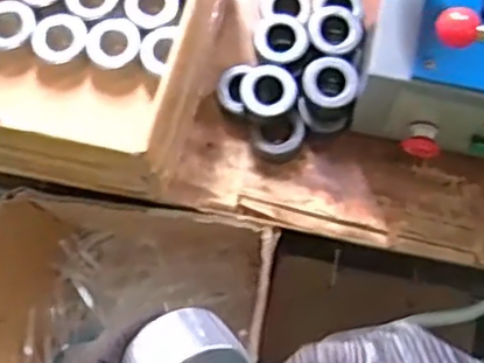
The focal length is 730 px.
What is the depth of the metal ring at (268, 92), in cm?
82.9
